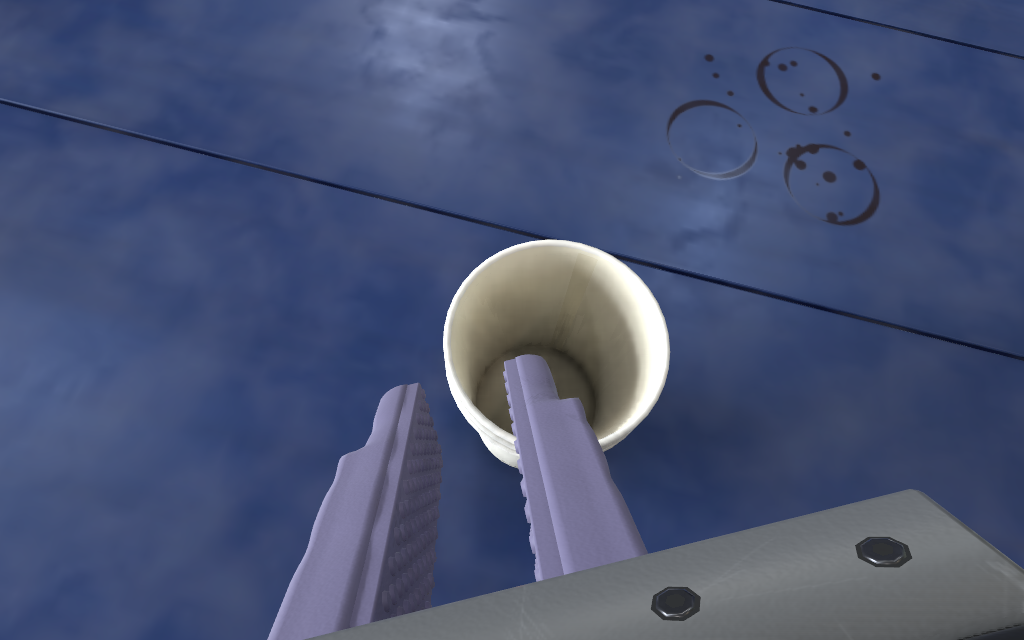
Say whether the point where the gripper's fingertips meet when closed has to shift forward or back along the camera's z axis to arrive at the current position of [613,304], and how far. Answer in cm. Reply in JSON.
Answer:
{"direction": "forward", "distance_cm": 6.8}

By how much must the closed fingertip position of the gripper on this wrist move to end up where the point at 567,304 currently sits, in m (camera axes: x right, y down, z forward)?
(0.034, -0.031, 0.086)

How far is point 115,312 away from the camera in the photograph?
1.068 feet

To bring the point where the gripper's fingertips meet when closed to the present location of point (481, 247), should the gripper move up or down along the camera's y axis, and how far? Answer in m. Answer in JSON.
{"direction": "up", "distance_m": 0.063}

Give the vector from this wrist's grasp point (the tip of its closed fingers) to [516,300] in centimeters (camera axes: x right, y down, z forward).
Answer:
(1.3, -3.3, 8.2)

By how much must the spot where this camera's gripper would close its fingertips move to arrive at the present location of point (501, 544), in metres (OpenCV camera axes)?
(0.006, 0.075, 0.111)

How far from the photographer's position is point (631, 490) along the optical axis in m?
0.31

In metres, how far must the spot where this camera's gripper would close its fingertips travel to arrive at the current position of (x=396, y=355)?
0.15

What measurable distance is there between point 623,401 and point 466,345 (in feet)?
0.21

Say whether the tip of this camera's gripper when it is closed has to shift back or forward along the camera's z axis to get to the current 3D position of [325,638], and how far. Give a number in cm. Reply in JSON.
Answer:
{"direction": "back", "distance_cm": 11.2}

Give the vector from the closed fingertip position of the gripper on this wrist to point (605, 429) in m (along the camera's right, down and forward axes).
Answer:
(0.047, 0.017, 0.071)

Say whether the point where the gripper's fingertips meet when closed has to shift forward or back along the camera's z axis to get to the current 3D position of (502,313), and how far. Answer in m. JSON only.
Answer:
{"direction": "forward", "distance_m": 0.085}

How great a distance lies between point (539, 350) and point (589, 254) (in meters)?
0.08

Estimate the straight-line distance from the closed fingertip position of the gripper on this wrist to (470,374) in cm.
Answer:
8.9

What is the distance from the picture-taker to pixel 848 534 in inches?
2.67

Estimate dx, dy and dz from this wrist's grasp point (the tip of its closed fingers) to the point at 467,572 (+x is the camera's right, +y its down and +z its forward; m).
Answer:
(-0.008, 0.085, 0.106)

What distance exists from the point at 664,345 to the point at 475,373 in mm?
91

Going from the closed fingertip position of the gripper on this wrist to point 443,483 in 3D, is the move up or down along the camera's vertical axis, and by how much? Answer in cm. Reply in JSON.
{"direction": "down", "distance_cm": 5.0}

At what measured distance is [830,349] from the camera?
0.34 meters

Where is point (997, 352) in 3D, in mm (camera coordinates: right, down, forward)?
(254, 17, 347)
